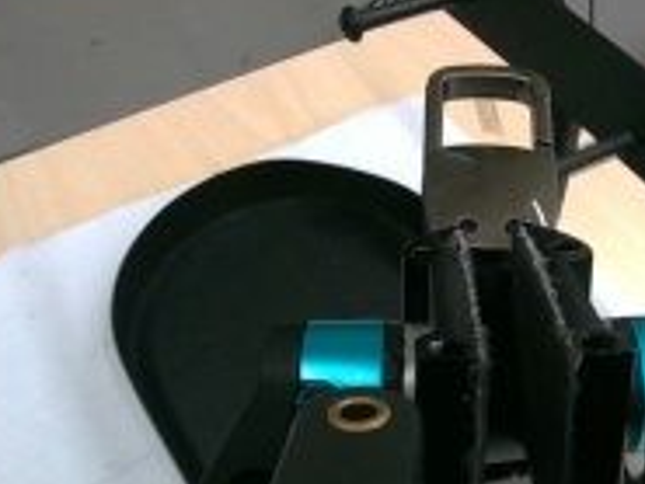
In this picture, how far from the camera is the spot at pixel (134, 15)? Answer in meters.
1.534 m.

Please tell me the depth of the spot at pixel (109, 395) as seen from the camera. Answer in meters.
0.332 m.

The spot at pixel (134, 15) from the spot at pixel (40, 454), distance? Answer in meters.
1.350 m.

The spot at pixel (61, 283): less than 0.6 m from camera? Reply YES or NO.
YES.

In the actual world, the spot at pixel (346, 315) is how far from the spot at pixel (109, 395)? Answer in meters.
0.108 m.

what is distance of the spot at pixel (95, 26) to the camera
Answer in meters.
1.513 m.

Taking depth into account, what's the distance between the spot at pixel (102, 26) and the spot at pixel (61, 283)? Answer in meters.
1.256 m.

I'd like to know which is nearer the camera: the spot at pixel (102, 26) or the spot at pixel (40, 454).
The spot at pixel (40, 454).

